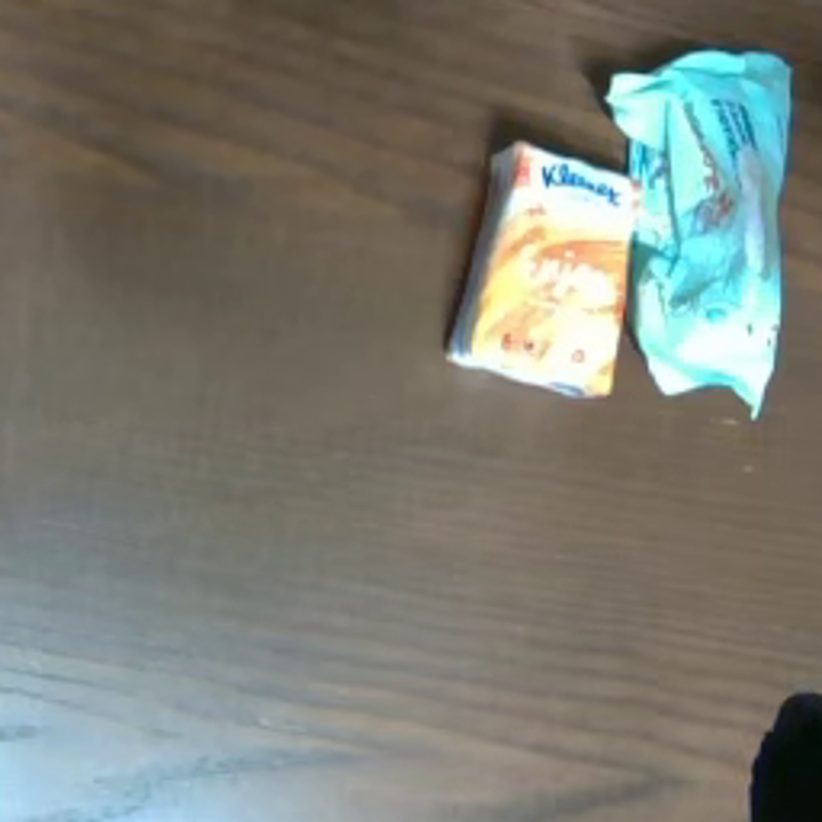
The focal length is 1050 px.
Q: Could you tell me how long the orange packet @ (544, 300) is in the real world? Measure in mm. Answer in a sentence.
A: I'd say 73 mm.
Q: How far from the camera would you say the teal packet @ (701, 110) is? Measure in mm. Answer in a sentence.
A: I'd estimate 338 mm.
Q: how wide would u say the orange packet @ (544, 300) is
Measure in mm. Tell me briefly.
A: Probably around 49 mm.
